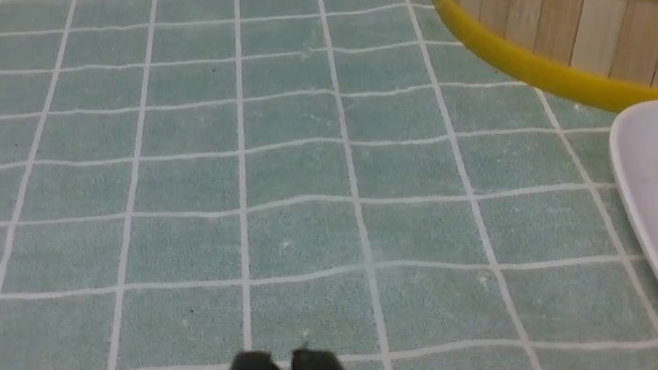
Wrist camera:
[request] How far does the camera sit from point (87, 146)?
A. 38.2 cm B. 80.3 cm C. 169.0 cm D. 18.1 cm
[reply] A. 38.2 cm
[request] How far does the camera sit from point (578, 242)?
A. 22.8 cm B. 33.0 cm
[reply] B. 33.0 cm
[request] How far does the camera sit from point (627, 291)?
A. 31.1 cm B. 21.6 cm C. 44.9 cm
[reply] A. 31.1 cm
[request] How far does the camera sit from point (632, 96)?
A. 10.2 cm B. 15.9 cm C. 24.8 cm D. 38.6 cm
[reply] D. 38.6 cm
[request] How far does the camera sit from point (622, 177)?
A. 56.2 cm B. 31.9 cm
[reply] B. 31.9 cm
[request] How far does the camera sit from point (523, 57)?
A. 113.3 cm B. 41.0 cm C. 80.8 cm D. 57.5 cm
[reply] B. 41.0 cm
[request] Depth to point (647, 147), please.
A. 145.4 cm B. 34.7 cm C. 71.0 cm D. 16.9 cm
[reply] B. 34.7 cm
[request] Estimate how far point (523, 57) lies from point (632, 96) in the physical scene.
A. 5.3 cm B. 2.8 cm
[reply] A. 5.3 cm
